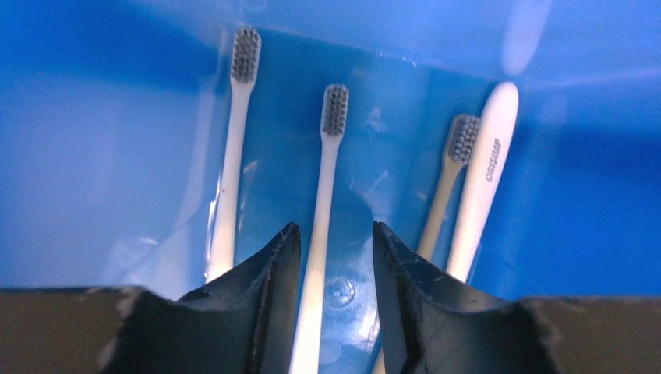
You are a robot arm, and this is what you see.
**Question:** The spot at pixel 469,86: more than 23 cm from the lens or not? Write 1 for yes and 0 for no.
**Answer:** 0

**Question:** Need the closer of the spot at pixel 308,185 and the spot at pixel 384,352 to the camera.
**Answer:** spot at pixel 384,352

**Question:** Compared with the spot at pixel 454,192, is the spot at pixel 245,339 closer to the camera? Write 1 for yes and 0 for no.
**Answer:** 1

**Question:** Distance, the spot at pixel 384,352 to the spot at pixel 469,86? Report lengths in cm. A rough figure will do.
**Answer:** 11

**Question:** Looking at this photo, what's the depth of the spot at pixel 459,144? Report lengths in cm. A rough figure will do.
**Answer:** 15

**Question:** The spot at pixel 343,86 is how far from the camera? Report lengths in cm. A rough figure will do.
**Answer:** 14

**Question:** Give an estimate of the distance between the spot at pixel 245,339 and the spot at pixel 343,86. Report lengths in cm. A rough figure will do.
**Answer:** 11

